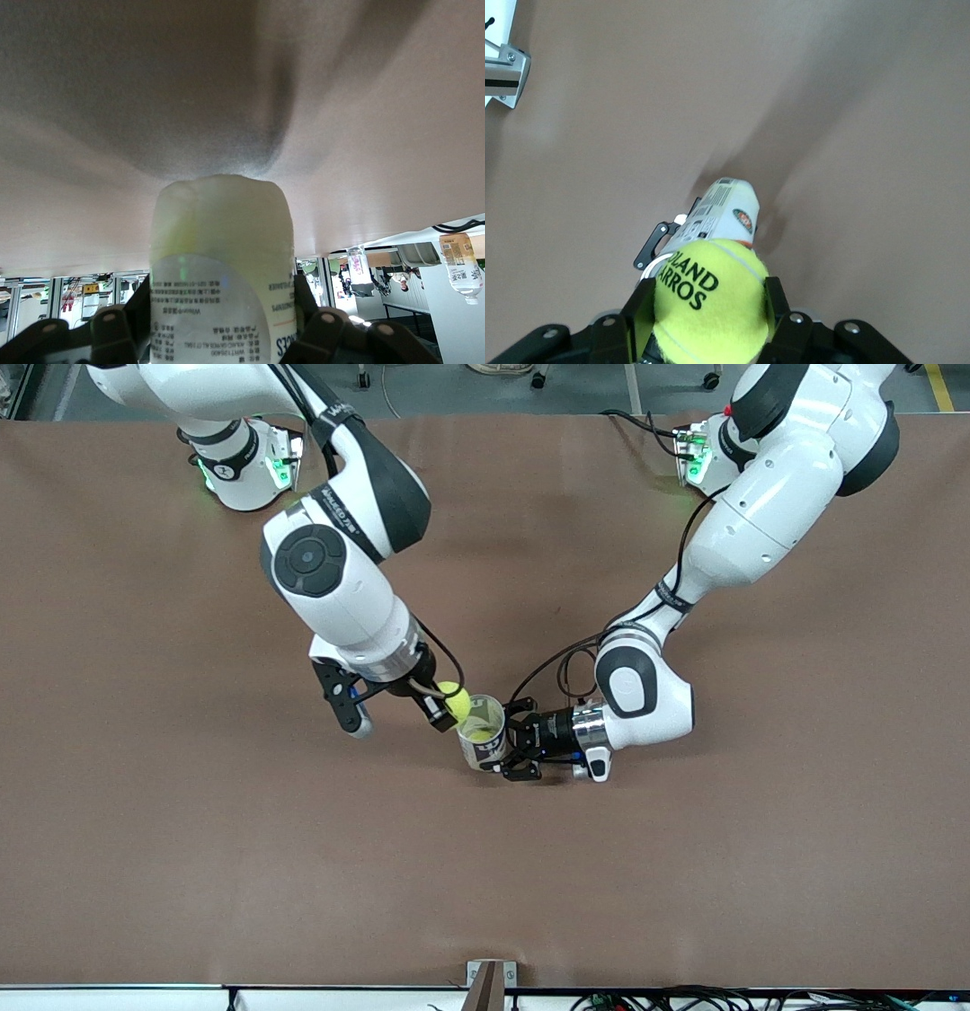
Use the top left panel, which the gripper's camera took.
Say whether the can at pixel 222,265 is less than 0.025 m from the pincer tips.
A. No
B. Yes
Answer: A.
